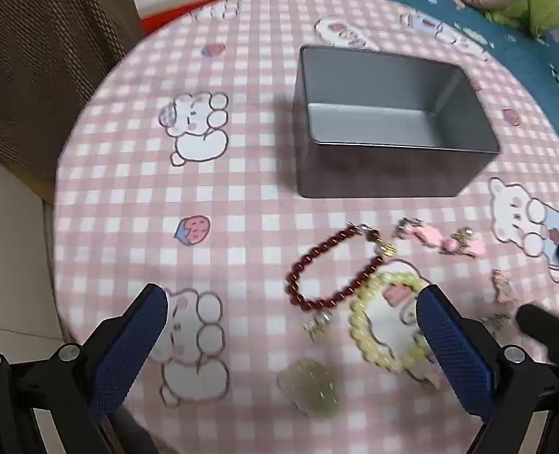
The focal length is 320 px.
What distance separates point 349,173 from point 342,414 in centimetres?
16.0

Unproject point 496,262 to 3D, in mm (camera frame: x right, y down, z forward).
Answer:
(181, 34, 216)

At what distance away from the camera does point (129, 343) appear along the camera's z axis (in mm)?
86

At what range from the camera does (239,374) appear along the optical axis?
0.604 ft

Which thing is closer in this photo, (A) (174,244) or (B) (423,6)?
(A) (174,244)

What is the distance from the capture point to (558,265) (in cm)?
21.5

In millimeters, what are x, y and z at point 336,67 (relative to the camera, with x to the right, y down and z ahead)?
(44, -124, 220)

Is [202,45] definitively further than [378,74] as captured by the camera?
Yes

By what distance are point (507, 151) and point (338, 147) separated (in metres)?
0.23

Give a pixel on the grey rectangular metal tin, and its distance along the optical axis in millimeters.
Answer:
[394,126], 258 millimeters

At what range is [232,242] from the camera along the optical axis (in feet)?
0.71

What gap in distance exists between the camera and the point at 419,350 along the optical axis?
0.19 meters

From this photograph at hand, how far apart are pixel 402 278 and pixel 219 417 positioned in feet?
0.51

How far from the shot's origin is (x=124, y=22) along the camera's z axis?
2.009ft

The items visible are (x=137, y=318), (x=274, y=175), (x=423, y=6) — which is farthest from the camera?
(x=423, y=6)

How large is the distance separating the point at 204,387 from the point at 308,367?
0.07m

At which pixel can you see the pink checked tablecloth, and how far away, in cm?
(138, 198), 22.4 cm

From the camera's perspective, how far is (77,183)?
0.23 m

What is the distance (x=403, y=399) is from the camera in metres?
0.18
